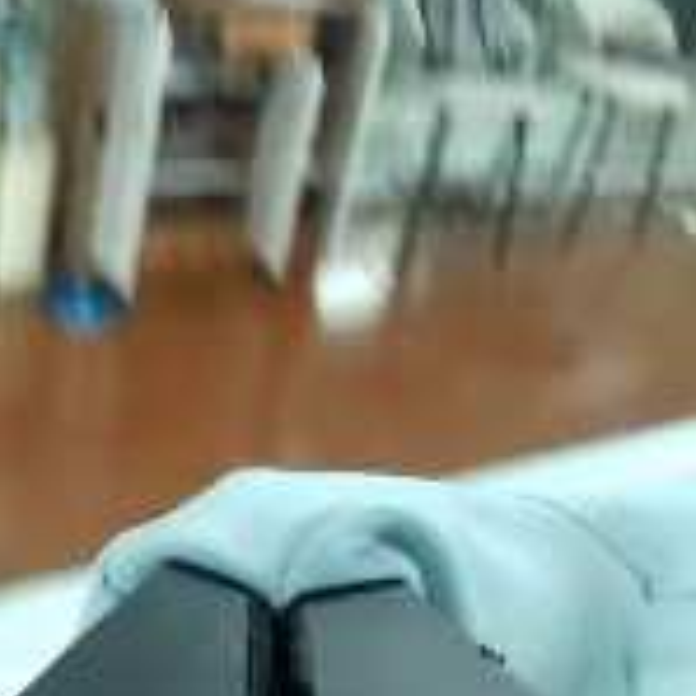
Query: Less than 2 m between the lens and point [483, 193]? Format: JSON
Result: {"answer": false}
Query: How far does point [352, 35] lie from the point of view of this shot? Give it in meters. Format: JSON
Result: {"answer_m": 3.12}
Query: What distance separates point [105, 249] from the camera? Give it in meters. Format: JSON
Result: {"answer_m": 2.80}
Query: Along the viewing direction, how far away is point [291, 58]? Give it in meters. Format: JSON
Result: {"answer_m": 2.99}
Query: How far away from the viewer does point [362, 11] sit? Give it in meters. Format: JSON
Result: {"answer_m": 3.09}
Query: need distance point [291, 58] to point [362, 11]
Give it in meters. Format: JSON
Result: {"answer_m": 0.26}
Query: Point [483, 193] and point [105, 249]: distance? Give it in meters. Format: JSON
Result: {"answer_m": 1.56}
